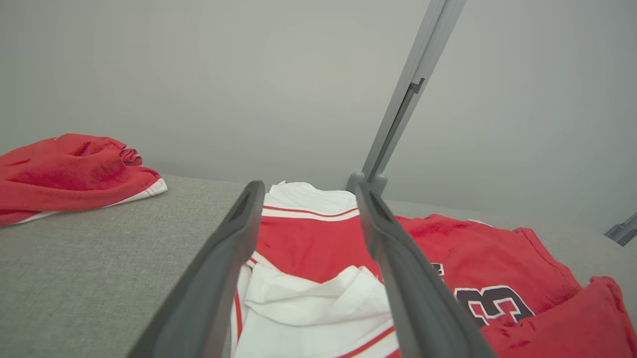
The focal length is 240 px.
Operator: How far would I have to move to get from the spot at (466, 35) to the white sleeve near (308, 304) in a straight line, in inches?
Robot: 22.9 inches
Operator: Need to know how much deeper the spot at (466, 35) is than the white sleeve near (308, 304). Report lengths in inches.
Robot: 11.6 inches
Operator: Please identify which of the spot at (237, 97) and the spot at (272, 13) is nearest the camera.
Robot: the spot at (272, 13)
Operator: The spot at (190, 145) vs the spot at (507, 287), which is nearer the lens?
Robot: the spot at (507, 287)
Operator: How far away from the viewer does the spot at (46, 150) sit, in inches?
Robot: 11.7 inches
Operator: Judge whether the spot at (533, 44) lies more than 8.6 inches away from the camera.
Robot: yes
